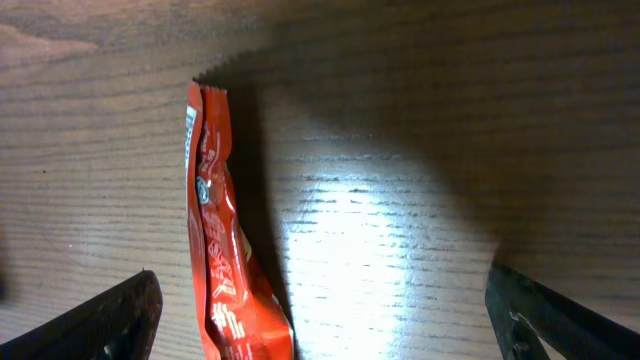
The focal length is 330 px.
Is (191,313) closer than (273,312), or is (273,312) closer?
(273,312)

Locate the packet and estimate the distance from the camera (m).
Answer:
(221, 261), 0.098 m

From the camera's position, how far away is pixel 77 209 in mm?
135

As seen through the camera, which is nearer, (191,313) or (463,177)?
(463,177)

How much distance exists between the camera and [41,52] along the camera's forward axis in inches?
4.42

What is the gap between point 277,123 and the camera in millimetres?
99

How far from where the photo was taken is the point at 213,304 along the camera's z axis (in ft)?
0.344

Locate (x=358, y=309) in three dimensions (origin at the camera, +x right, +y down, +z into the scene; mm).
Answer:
(15, 46, 115)

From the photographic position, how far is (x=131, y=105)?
0.110 metres

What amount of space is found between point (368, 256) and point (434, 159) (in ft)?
0.125

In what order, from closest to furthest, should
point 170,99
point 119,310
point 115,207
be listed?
point 119,310, point 170,99, point 115,207

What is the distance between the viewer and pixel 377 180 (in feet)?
0.317

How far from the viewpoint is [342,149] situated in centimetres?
9.6

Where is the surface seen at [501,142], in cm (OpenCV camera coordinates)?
(4.8, -0.9, 8.4)

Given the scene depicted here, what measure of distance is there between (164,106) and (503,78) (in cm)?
10.0

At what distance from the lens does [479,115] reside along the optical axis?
8.4 cm

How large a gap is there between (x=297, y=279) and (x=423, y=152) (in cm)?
6.3
